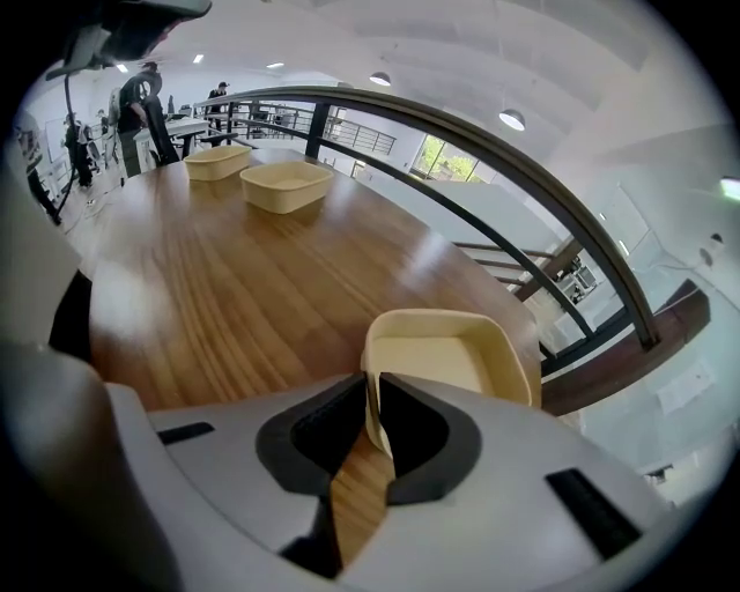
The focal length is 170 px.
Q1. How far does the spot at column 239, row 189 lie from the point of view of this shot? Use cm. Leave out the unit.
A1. 24.9

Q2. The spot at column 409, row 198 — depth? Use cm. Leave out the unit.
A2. 201.0

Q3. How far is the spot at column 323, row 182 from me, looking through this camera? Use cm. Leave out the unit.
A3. 27.7

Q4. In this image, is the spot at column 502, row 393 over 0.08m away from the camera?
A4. Yes.

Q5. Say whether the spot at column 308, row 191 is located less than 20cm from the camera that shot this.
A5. No.

